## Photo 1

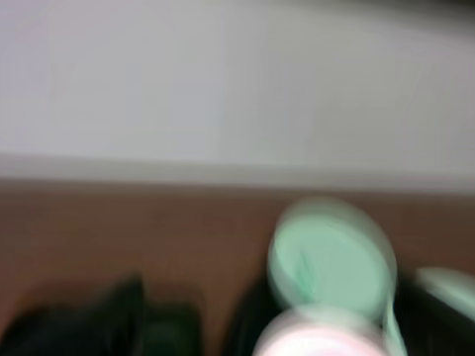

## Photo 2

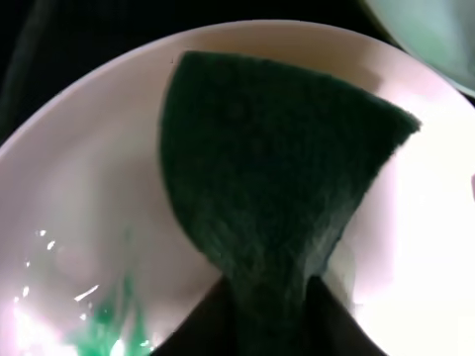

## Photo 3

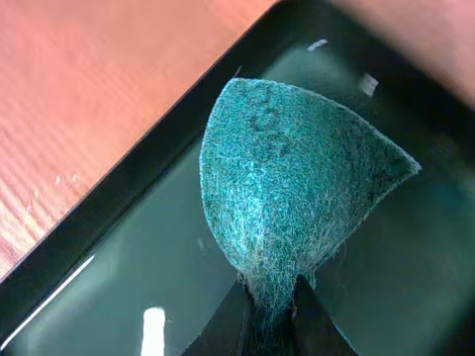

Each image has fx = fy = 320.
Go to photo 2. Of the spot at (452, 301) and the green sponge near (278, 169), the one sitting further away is the spot at (452, 301).
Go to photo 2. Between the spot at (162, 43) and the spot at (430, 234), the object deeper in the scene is the spot at (430, 234).
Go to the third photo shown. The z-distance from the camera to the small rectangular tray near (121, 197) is 184 mm.
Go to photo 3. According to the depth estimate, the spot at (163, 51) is 208 mm from the camera.
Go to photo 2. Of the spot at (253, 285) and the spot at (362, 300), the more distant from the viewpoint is the spot at (362, 300).
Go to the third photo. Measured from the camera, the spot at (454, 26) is 193 mm away.
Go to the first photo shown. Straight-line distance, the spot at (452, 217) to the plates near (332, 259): 341 mm.
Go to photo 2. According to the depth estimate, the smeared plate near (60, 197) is 94 mm from the camera.
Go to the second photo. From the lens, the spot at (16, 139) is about 78 mm away.
